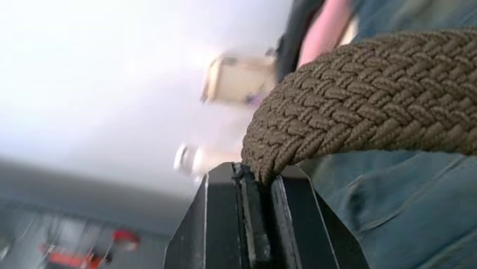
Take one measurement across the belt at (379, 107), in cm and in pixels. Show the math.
True size ≈ 2.3 cm
Endpoints: (373, 39), (384, 149)
Size in pixels = √((384 − 373)² + (149 − 39)²) = 111 px
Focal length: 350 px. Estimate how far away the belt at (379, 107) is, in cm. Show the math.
Distance = focal length × true size ÷ size in pixels = 350 × 2.3 ÷ 111 = 7.3 cm
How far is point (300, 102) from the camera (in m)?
0.07
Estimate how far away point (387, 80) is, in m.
0.07
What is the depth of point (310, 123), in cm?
7.1
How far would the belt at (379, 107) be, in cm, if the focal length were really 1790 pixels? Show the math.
Distance = focal length × true size ÷ size in pixels = 1790 × 2.3 ÷ 111 = 37.1 cm
